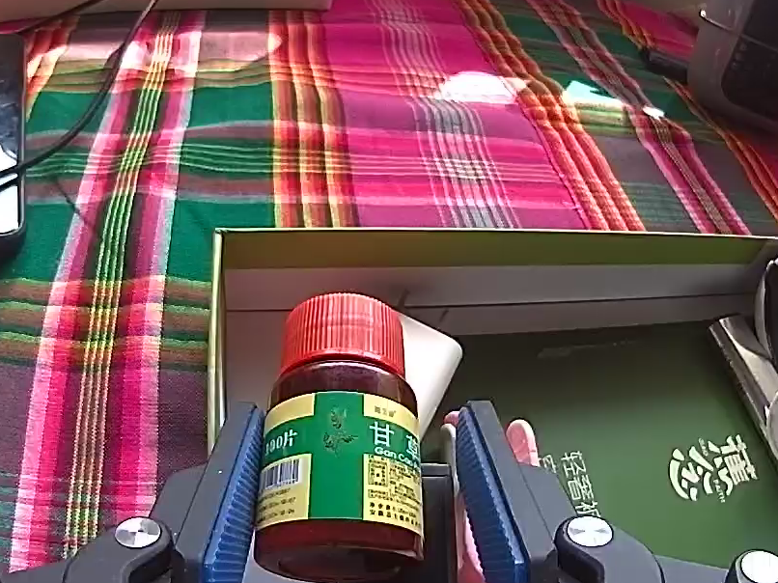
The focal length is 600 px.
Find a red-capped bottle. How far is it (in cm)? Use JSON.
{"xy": [339, 500], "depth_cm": 9.4}
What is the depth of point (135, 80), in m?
0.257
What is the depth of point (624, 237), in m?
0.179
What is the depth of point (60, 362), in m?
0.158
